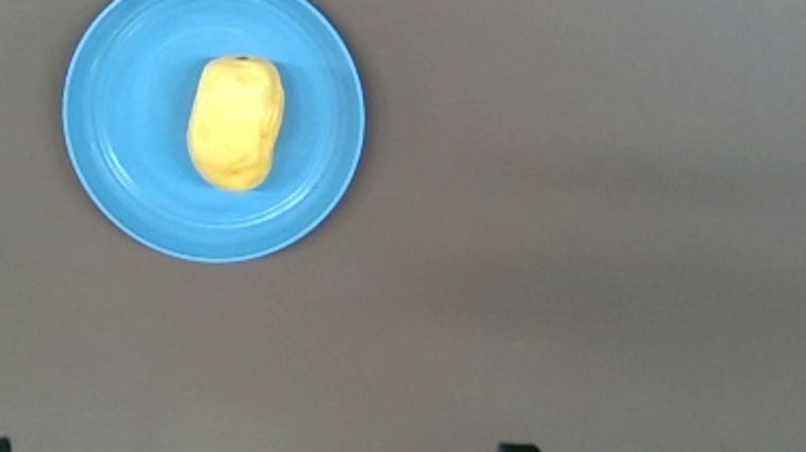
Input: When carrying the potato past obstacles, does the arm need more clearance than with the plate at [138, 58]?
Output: no
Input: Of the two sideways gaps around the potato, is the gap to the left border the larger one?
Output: no
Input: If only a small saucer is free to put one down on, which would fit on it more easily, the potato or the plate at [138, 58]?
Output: the potato
